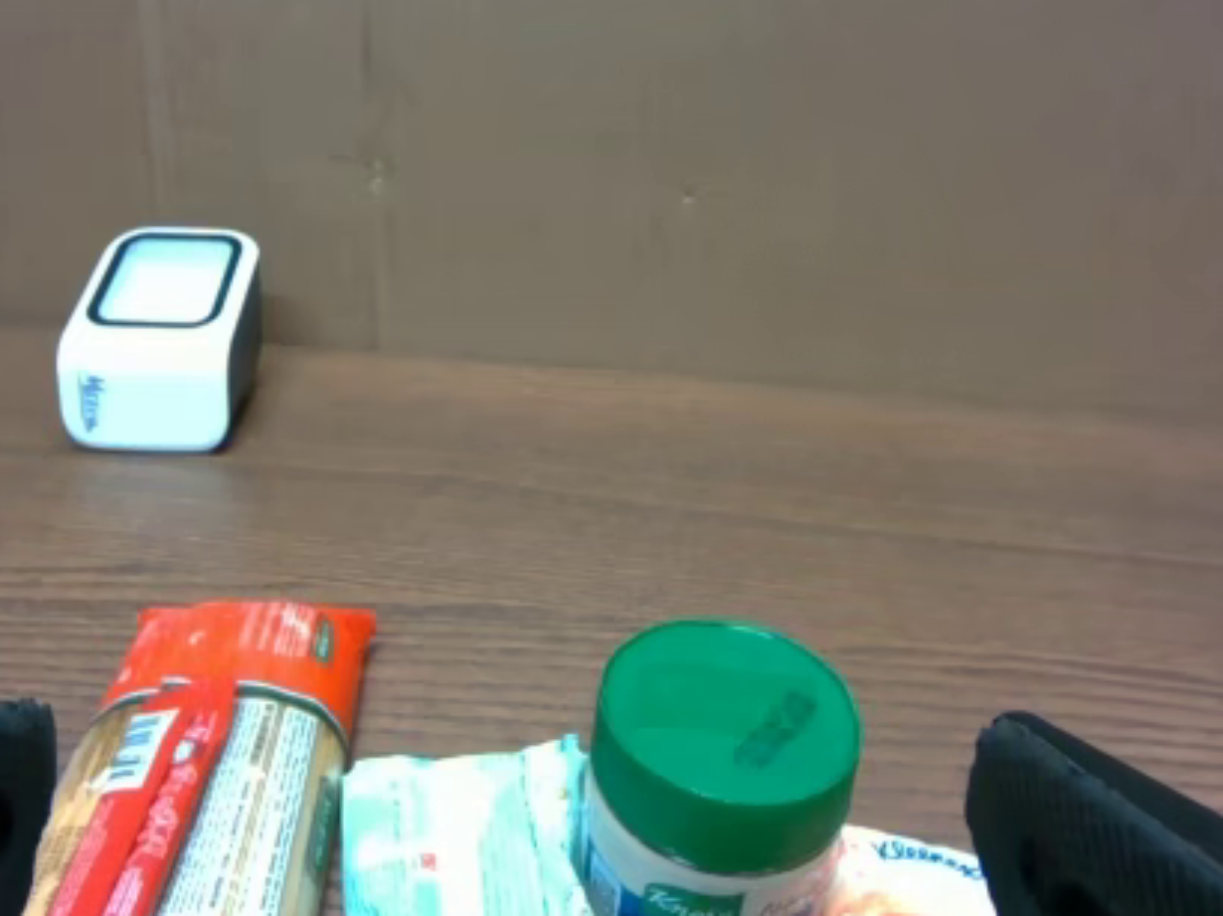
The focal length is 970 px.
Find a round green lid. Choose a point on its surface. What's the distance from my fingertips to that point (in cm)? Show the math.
Where the fingertips would meet: at (508, 757), depth: about 9.5 cm
Round green lid: at (729, 732), depth: about 23.2 cm
Ahead = object depth - fingertip depth = 23.2 - 9.5 = 13.7 cm
Right of the fingertips: about 5.3 cm
Down from the fingertips: about 4.5 cm
Total distance = sqrt(ahead^2 + right^2 + down^2) = sqrt(13.7^2 + 5.3^2 + 4.5^2) = 15.4 cm
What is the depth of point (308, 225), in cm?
62.2
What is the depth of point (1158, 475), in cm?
51.3
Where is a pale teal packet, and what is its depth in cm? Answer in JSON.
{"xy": [454, 824], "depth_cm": 27.7}
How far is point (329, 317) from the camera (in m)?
0.646
